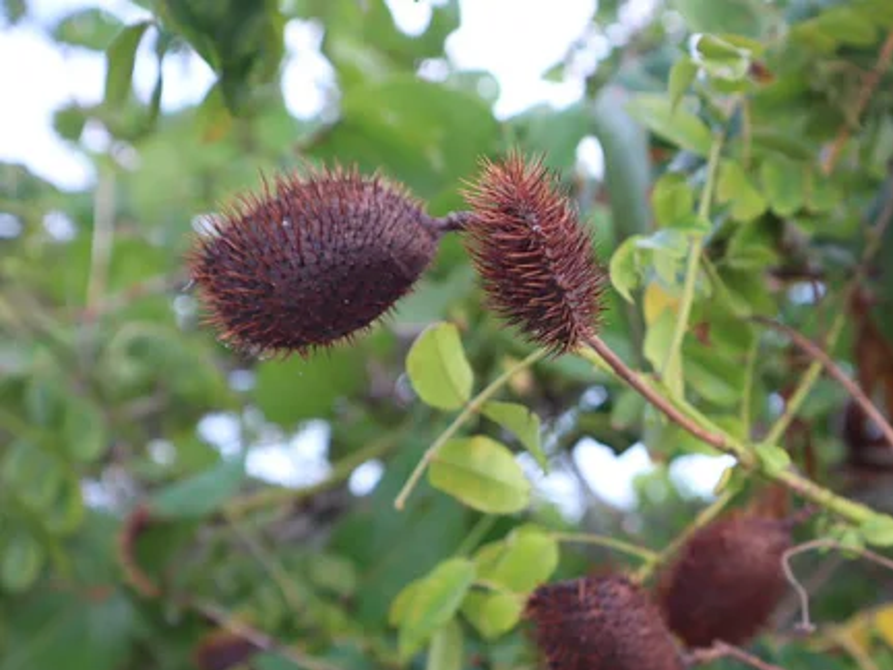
Work out how far the curved brown stem at (x=879, y=422) is from the spiky seed pod at (x=311, y=259).
Answer: ~17.8 cm
So how far away from us is the curved brown stem at (x=879, y=422) in this picture?
Answer: It's roughly 54.3 cm from the lens.
distance from camera to the spiky seed pod at (x=311, y=259)?
Answer: Depth: 45.7 cm.
From the viewpoint of this shot, is point (x=143, y=596) under 100 cm away?
Answer: yes
Work out which of point (x=730, y=342) and point (x=60, y=652) is closer to the camera.
Answer: Closer: point (x=730, y=342)
